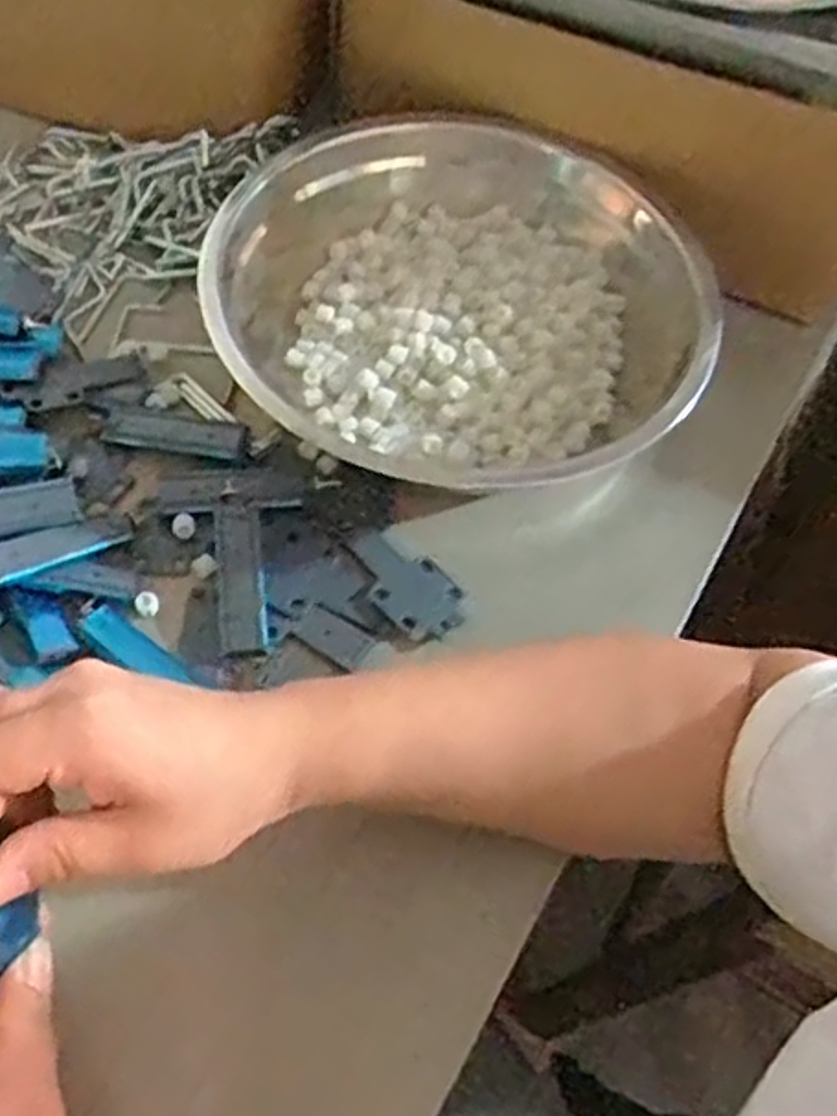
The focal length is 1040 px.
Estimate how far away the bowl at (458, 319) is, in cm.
53.7
